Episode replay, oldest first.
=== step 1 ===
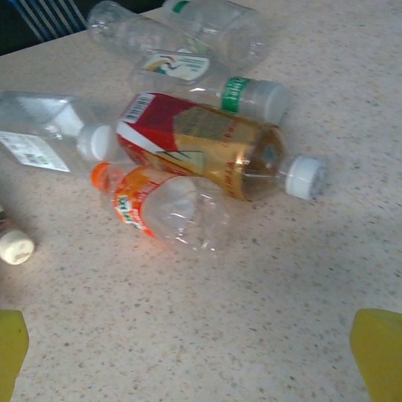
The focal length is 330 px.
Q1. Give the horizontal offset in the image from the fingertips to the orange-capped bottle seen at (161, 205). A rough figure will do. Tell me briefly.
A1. That's 18 millimeters to the left.

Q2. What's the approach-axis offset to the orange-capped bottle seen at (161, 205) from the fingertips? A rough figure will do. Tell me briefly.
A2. About 145 millimeters, forward only.

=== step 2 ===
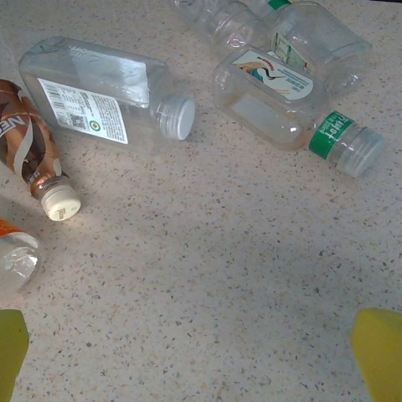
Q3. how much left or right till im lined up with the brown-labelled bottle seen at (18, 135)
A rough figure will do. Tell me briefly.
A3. Should be 154 millimeters to the left.

